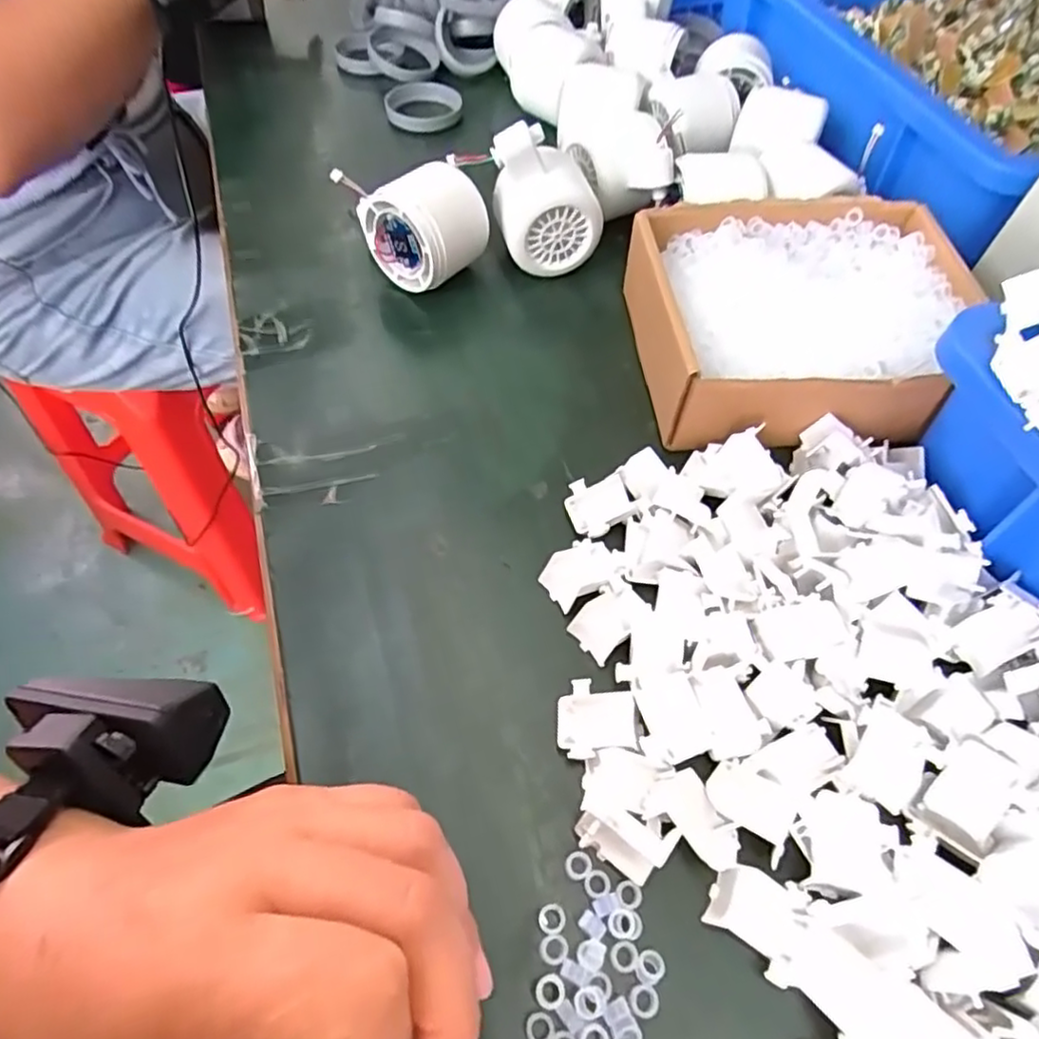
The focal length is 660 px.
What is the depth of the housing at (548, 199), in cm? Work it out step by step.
Endpoints: (505, 129), (575, 270)
Actual span: about 9.3 cm
Apparent span = sqrt((575 - 505)^2 + (270 - 129)^2) = 157 px
Distance from the camera = focal length * actual span / apparent span = 660 * 9.3 / 157 = 39.1 cm
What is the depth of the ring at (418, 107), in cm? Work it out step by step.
Endpoints: (384, 109), (462, 106)
Actual span: about 6.1 cm
Apparent span = sqrt((462 - 384)^2 + (109 - 106)^2) = 78 px
Distance from the camera = focal length * actual span / apparent span = 660 * 6.1 / 78 = 51.6 cm
